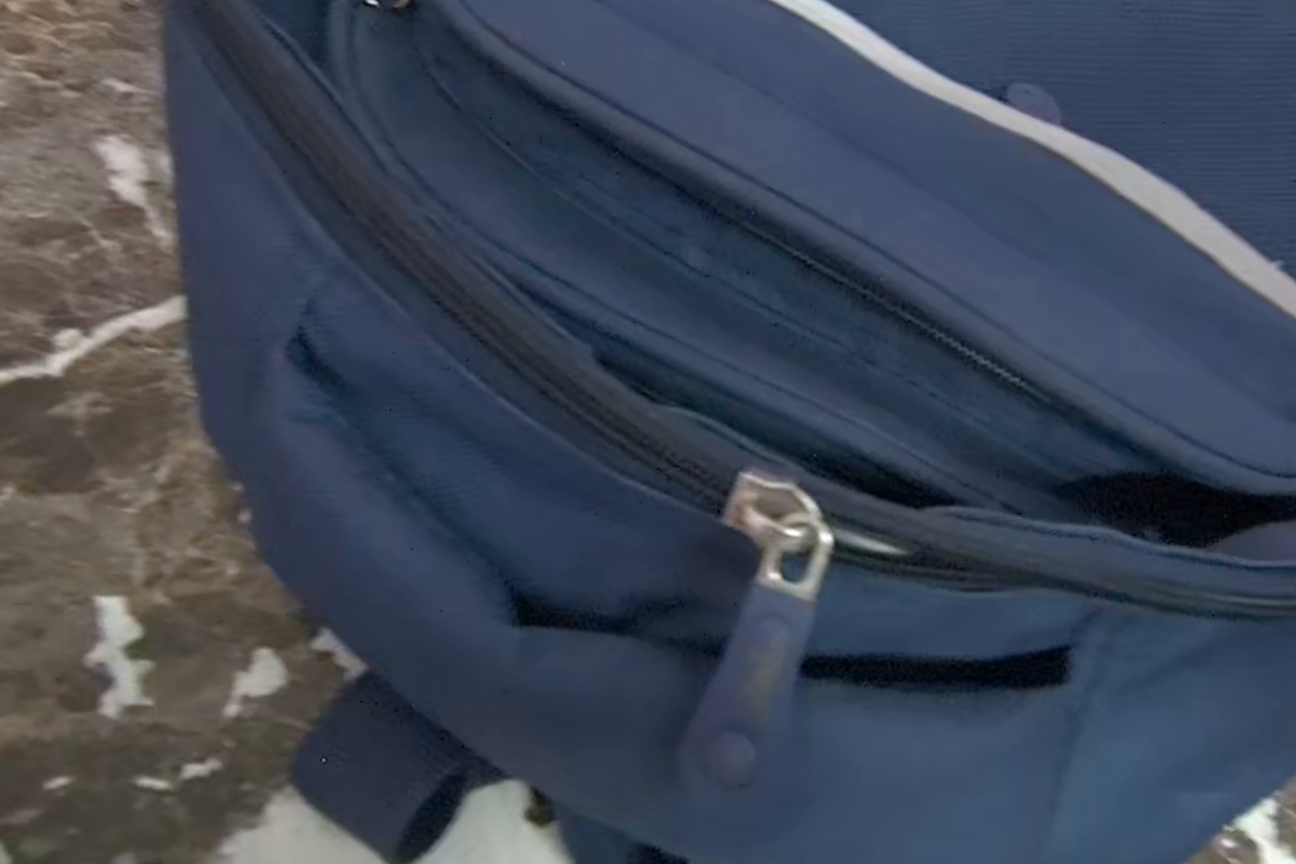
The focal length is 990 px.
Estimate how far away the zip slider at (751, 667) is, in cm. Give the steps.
Actual size ≈ 4.0 cm
Opposite edges: (727, 789), (788, 481)
Size in pixels = √((788 − 727)² + (789 − 481)²) = 314 px
Distance = focal length × actual size / size in pixels = 990 × 4.0 / 314 = 12.6 cm
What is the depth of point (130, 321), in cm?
19.9
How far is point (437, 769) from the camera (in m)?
0.164
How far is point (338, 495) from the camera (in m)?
0.146
